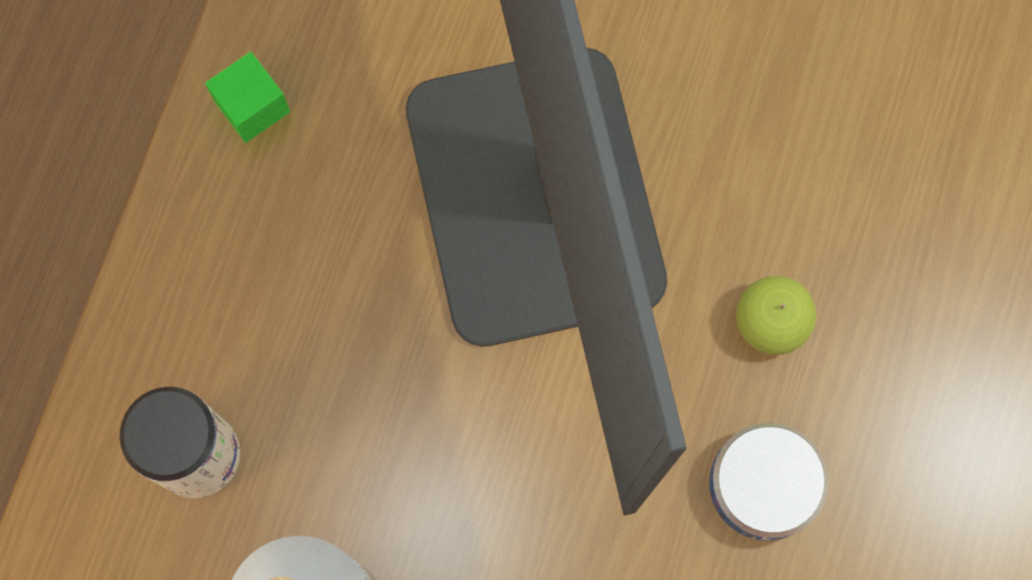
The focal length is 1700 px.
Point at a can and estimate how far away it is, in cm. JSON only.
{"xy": [179, 442], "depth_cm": 116.9}
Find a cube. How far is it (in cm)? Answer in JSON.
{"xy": [247, 97], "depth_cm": 130.7}
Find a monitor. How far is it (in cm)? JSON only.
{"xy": [517, 232], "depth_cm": 131.9}
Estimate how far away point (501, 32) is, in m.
1.366
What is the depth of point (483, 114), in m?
1.340
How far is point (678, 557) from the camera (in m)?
1.274
